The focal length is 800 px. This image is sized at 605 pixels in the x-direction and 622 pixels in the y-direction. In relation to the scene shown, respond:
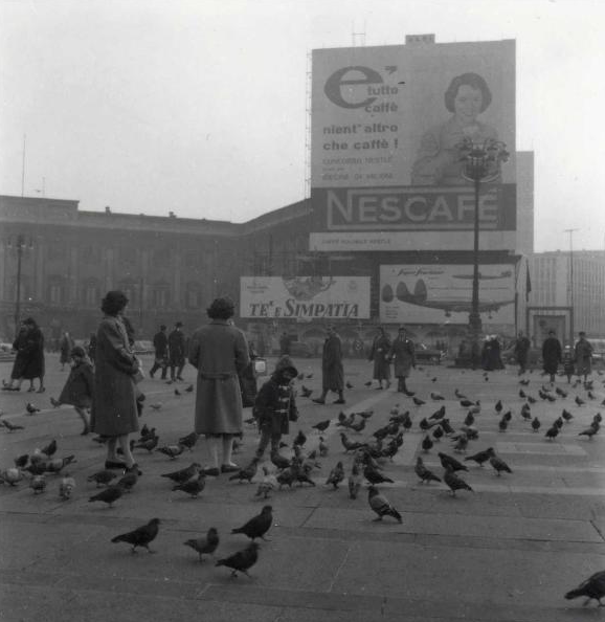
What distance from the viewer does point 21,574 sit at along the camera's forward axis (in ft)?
13.9

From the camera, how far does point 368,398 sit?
15.9 meters

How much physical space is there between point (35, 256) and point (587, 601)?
68.2m

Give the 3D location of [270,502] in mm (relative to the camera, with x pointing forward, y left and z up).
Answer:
(6002, 241, -1441)

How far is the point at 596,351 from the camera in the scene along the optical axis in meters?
46.0

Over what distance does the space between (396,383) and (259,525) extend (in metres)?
16.3

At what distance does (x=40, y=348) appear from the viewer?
15.7 m

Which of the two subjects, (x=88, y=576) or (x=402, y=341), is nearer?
(x=88, y=576)

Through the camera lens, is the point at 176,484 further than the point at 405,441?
No

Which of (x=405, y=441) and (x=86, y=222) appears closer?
(x=405, y=441)

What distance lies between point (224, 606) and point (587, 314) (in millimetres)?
48208

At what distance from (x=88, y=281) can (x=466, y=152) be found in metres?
37.4

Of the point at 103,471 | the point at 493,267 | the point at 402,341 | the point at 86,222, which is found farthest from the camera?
the point at 86,222

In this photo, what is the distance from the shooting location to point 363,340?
4875 cm

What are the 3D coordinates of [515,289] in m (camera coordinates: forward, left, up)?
(47.33, -12.66, 1.28)

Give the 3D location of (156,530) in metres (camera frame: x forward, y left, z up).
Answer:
(4.59, 0.84, -1.27)

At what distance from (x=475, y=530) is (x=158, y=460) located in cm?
374

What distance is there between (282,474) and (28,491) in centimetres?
205

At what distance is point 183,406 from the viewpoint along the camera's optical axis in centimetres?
1353

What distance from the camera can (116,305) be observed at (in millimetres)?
6920

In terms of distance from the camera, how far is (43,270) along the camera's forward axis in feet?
222

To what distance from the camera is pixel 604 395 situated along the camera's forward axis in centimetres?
1735

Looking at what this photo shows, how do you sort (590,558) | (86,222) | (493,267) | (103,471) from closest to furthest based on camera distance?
(590,558)
(103,471)
(493,267)
(86,222)
